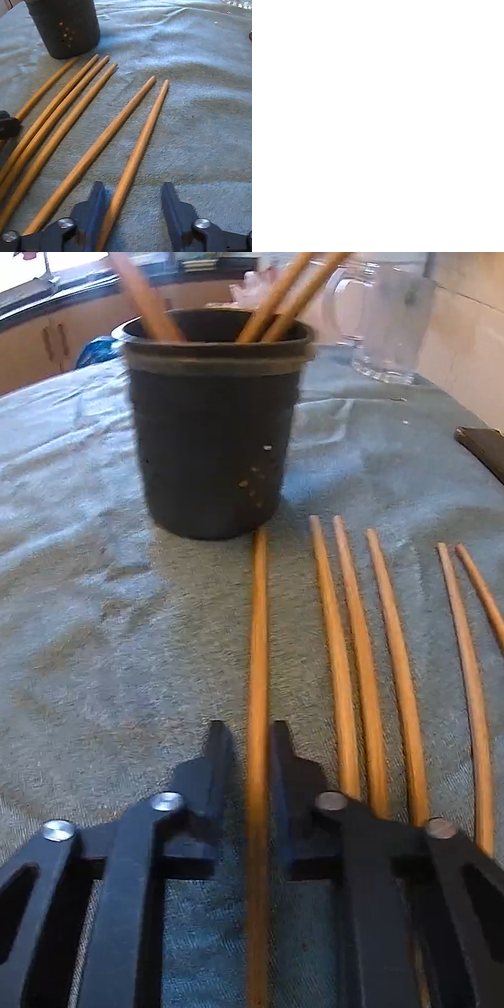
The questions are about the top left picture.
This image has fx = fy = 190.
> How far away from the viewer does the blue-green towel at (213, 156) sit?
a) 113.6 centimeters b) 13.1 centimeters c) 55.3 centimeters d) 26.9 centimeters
b
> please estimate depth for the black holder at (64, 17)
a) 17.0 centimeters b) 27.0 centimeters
a
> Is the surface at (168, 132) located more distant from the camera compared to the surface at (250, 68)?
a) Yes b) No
b
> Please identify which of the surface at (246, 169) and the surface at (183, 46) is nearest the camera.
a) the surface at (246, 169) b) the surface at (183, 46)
a
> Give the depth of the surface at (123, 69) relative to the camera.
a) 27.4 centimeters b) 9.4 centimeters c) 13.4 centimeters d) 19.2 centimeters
d
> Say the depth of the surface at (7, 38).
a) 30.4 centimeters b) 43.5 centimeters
a
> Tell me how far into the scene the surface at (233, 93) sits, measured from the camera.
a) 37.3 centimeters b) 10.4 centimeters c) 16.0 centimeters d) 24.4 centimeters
c
